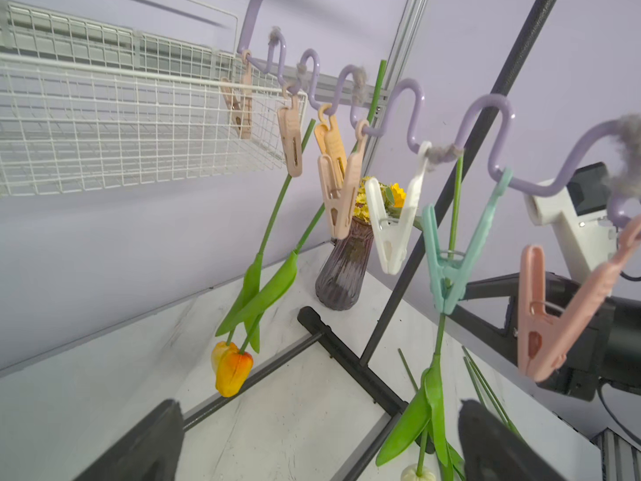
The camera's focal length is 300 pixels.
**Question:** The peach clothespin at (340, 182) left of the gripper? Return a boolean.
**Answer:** False

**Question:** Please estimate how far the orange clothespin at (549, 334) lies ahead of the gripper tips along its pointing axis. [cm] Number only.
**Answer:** 5.0

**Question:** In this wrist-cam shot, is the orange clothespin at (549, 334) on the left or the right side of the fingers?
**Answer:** right

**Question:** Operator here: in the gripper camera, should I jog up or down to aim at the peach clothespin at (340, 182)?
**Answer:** up

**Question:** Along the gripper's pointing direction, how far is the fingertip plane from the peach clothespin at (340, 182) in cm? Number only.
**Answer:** 14.5

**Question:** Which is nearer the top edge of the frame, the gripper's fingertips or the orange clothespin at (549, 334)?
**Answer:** The orange clothespin at (549, 334)

